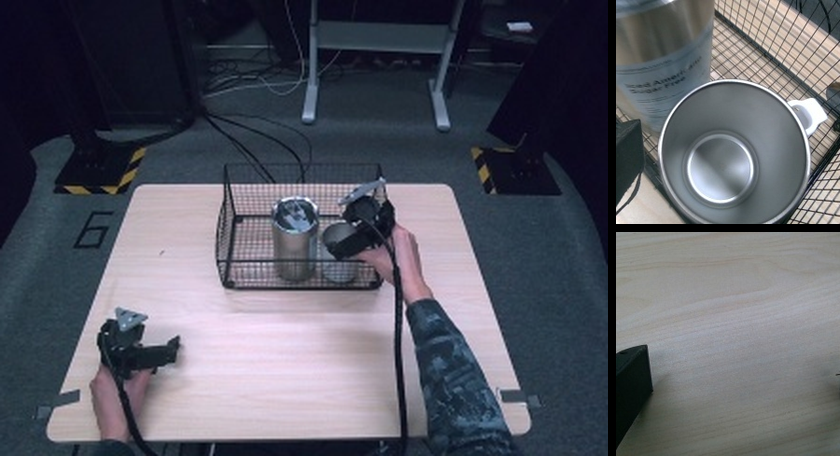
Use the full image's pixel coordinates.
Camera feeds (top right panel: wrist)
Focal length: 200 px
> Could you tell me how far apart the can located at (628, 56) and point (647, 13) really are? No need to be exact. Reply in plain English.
Somewhere around 2 centimetres.
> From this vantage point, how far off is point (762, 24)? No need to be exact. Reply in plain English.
The camera is 32 centimetres from point (762, 24).
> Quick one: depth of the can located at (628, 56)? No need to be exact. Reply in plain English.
Estimated at 9 centimetres.
